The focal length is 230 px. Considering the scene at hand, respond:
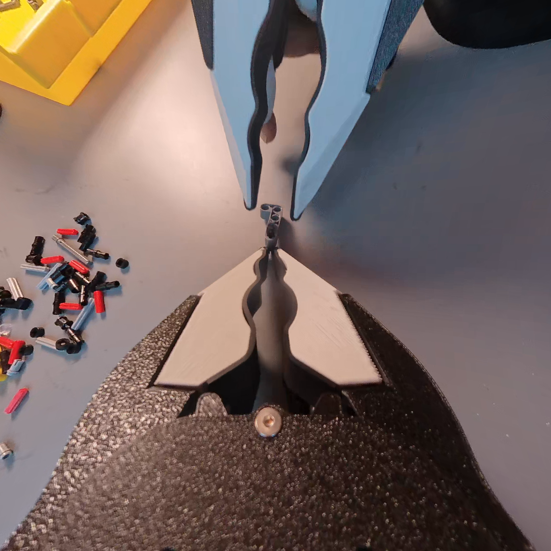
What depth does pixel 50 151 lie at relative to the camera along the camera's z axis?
0.214m

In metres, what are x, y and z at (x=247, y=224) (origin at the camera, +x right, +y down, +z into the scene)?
(-0.020, -0.037, 0.165)

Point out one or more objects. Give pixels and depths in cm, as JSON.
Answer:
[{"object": "grey table", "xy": [417, 208], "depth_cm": 14.9}, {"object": "small grey L-shaped beam", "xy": [272, 219], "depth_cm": 15.0}, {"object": "yellow box", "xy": [50, 41], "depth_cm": 18.3}]

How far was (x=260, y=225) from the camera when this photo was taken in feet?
0.535

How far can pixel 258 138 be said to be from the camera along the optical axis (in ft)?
0.412

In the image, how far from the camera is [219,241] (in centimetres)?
16.5

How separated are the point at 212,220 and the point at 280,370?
0.373 feet

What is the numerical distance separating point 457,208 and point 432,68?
0.381ft

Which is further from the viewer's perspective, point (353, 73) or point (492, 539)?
point (353, 73)

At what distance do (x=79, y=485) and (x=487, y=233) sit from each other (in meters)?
0.201

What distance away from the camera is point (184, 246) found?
169 millimetres

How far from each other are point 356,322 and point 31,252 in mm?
244

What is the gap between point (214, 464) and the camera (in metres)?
0.046

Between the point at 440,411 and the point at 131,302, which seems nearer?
the point at 440,411

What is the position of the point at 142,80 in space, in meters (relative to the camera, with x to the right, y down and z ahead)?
(-0.126, -0.185, 0.219)

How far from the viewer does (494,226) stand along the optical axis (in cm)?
13.9

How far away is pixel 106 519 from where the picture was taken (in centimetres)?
3.9

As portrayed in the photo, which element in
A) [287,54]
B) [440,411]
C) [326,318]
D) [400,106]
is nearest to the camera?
[440,411]
